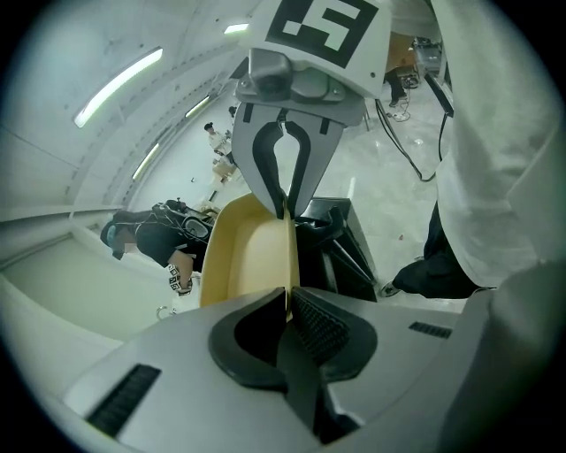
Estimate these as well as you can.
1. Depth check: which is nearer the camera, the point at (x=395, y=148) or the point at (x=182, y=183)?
the point at (x=395, y=148)
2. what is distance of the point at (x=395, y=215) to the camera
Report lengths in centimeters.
101.9 centimeters
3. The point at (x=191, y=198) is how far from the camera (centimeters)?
402.8 centimeters
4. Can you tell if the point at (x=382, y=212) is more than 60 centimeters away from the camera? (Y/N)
Y
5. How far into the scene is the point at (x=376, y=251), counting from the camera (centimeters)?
100.7 centimeters
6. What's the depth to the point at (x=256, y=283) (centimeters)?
16.8 centimeters
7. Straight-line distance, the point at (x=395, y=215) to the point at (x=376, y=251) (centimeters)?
39.4 centimeters
